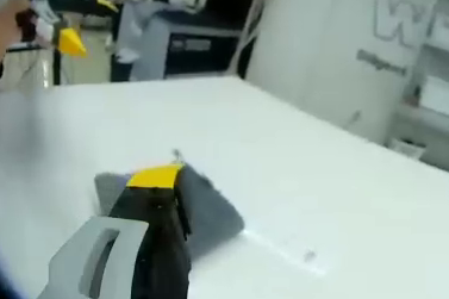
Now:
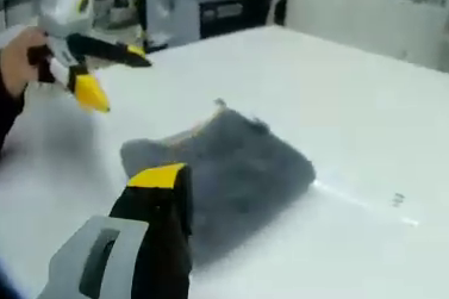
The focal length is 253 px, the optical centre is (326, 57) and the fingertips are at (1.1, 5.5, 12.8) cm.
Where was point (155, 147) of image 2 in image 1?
[121, 179]
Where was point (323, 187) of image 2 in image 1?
[250, 236]
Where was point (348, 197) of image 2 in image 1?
[270, 247]
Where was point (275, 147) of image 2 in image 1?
[216, 200]
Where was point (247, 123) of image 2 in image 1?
[196, 175]
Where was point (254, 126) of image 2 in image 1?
[202, 179]
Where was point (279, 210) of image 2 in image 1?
[211, 252]
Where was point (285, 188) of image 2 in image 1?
[218, 236]
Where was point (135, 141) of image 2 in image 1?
[103, 174]
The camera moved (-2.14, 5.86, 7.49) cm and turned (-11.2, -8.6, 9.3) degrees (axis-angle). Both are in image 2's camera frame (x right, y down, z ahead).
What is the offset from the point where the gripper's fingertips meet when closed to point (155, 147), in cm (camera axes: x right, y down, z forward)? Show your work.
In image 1: (121, 179)
Lens distortion: too large to triangulate
Depth by eye ≈ 22.2 cm
Right of the camera ≈ -19.2 cm
Down from the camera ≈ 10.0 cm
Offset = (right, down, depth) − fingertips = (-19.2, 10.0, 22.2) − (1.1, 5.5, 12.8) = (-20.3, 4.5, 9.4) cm
Would the fingertips close on that exact spot? no
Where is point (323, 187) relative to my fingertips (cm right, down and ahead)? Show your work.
In image 1: (250, 236)
Lens distortion: too large to triangulate
Depth by eye ≈ 30.0 cm
Right of the camera ≈ -0.5 cm
Down from the camera ≈ 17.0 cm
Offset = (right, down, depth) − fingertips = (-0.5, 17.0, 30.0) − (1.1, 5.5, 12.8) = (-1.6, 11.5, 17.2) cm
Would the fingertips close on that exact spot? no
